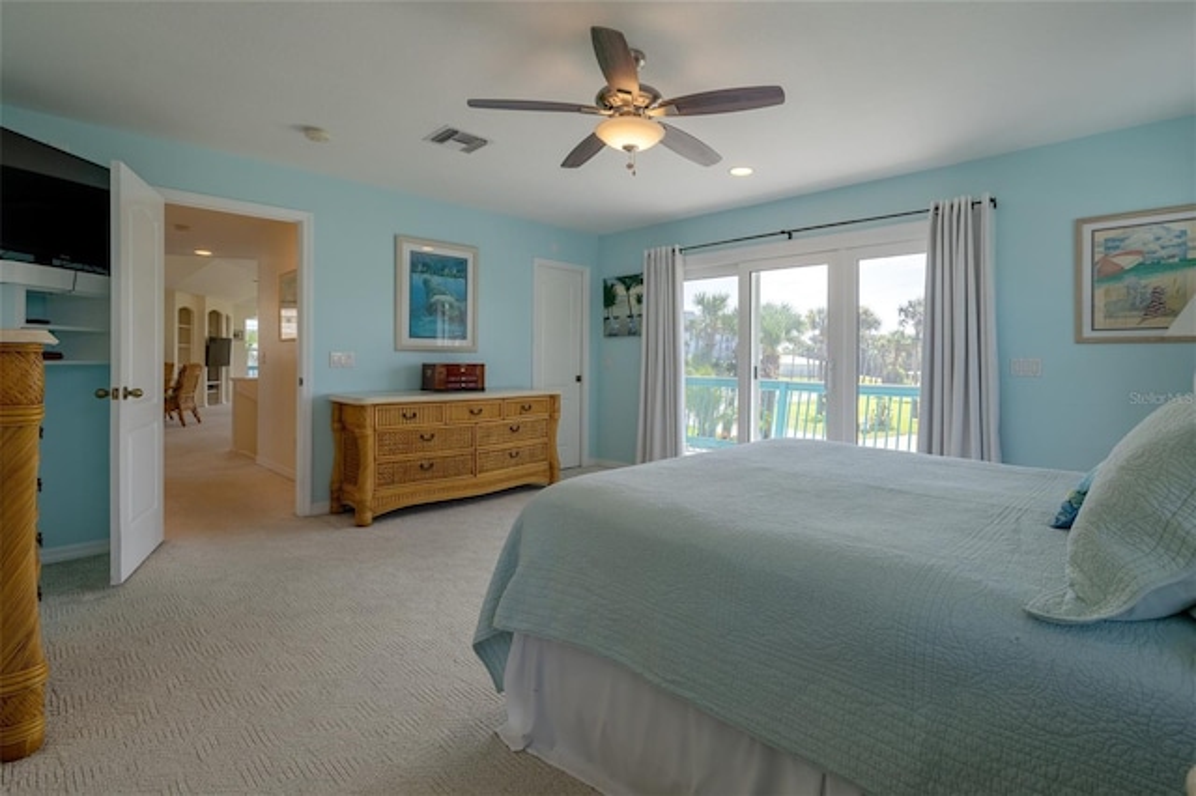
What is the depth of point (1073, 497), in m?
1.37
